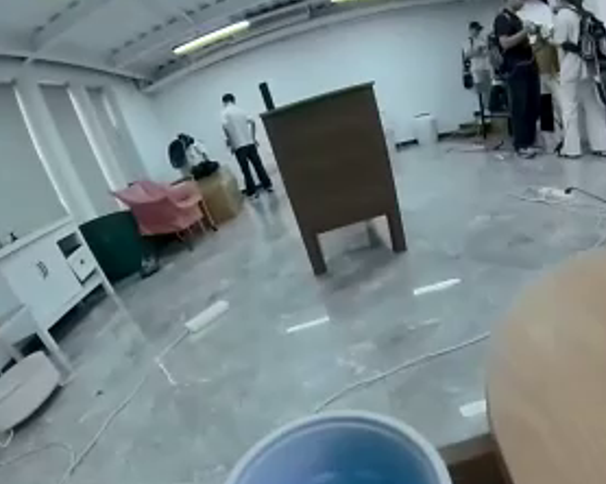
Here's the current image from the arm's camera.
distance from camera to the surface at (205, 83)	19 feet
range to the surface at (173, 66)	19 feet
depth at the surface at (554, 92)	10 feet
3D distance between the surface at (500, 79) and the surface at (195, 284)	12 feet
